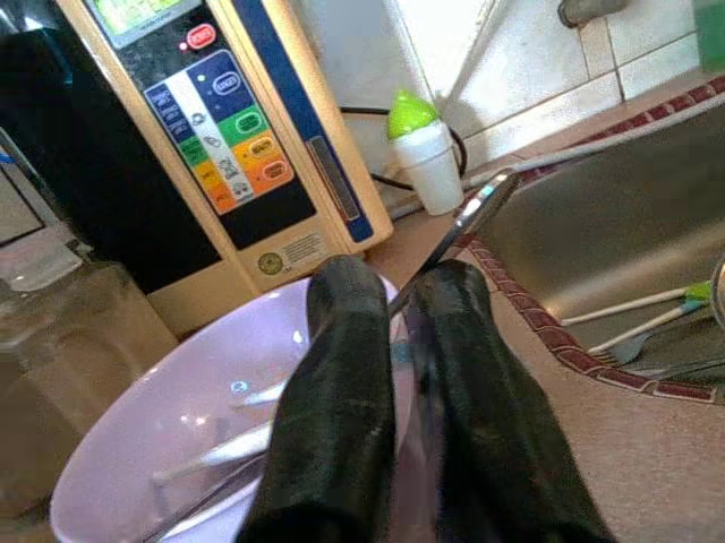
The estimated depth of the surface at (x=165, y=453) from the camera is 21 centimeters.
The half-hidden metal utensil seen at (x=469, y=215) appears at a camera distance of 10 centimeters.
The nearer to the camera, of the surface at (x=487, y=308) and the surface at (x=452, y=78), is the surface at (x=487, y=308).
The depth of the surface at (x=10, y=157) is 33 centimeters.
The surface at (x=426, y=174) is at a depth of 41 centimeters.
